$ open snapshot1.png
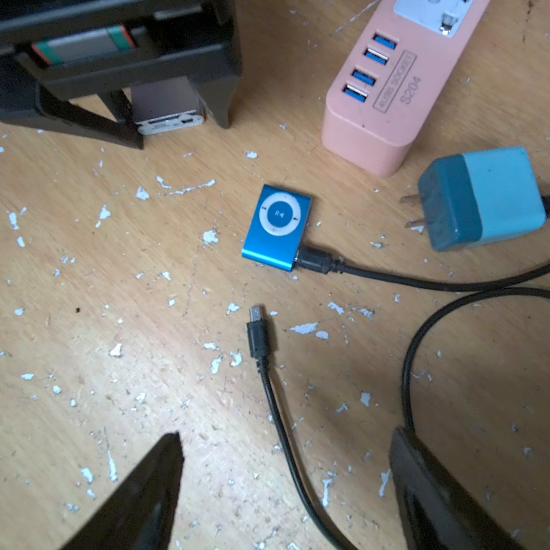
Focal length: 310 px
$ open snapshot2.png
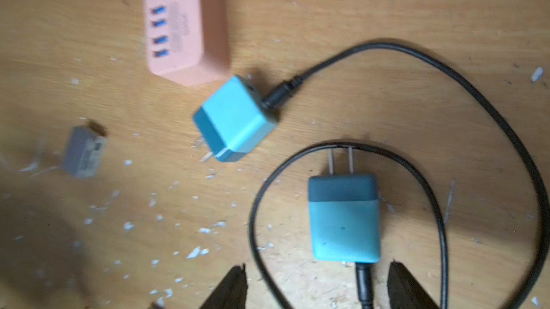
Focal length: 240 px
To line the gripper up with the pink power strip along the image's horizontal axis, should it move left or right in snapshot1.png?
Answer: right
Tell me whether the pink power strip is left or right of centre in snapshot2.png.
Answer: left
